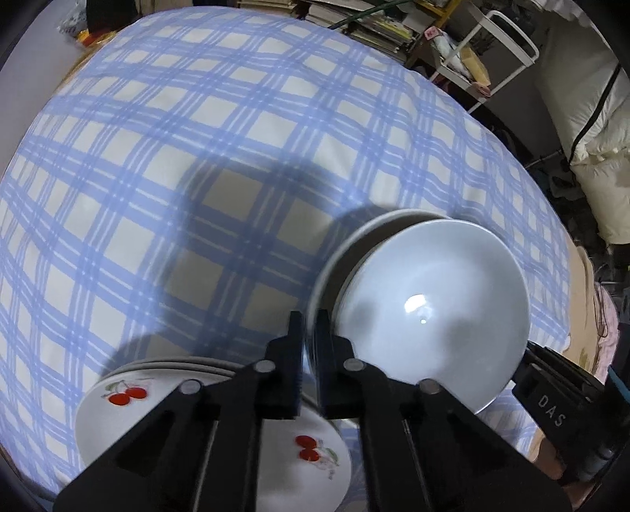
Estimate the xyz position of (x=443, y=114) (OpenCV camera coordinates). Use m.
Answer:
(0.152, -0.164, 0.216)

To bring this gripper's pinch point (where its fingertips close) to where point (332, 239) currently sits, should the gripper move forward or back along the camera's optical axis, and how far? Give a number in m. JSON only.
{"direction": "forward", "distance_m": 0.020}

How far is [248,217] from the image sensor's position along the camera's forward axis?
5.51 inches

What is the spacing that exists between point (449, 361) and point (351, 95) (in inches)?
8.92

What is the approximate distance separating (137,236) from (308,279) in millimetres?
112

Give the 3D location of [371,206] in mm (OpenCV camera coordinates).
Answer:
(41, -34, 162)

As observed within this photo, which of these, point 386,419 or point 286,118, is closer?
point 386,419

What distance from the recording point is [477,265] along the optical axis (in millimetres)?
126

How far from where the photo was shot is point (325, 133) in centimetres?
16.2

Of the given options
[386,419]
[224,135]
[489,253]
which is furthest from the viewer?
[224,135]

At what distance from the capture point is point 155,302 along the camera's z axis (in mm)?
122

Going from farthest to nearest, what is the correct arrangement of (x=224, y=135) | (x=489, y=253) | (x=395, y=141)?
(x=395, y=141), (x=224, y=135), (x=489, y=253)

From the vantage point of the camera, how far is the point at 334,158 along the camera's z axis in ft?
0.520

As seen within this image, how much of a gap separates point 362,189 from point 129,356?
19.3 cm

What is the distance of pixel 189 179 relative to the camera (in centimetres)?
13.5

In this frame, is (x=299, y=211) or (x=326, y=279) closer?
(x=326, y=279)

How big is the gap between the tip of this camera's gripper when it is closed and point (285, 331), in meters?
0.019

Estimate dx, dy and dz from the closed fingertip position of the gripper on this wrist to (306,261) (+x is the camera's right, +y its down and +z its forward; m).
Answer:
(-0.003, -0.032, 0.014)

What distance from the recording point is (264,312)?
0.445 ft

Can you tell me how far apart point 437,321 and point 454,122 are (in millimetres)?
232

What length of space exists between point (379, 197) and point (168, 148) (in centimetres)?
15.4

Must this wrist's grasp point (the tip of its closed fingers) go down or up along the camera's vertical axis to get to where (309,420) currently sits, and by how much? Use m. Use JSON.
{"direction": "down", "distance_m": 0.059}

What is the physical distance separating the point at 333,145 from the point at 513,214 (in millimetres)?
243

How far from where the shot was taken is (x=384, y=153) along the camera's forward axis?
0.174m

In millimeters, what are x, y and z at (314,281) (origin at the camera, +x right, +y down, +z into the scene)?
(1, 15, 145)

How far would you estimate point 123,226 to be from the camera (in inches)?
4.74
